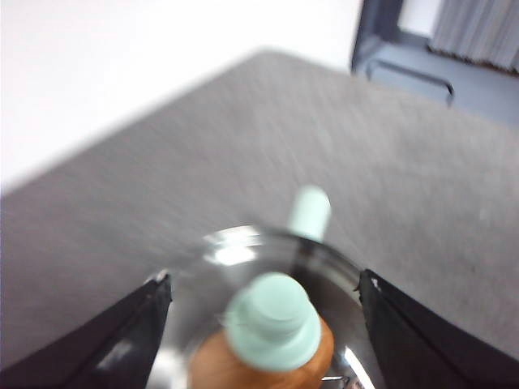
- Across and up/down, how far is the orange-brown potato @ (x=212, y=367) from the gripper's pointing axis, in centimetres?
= left 3.1 / down 9.3
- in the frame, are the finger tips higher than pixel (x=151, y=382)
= yes
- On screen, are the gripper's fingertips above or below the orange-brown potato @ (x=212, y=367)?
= above
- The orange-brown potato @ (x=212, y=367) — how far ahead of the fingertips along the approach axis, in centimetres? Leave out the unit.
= 5.6
